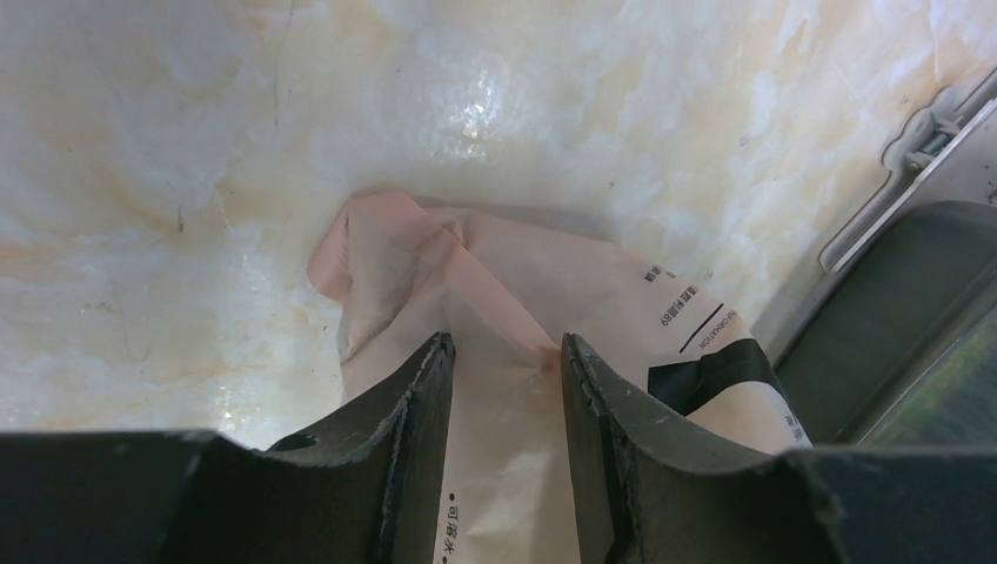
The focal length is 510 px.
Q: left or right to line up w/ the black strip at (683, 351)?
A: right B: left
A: A: right
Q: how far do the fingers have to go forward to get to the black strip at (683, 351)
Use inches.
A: 0.4 in.
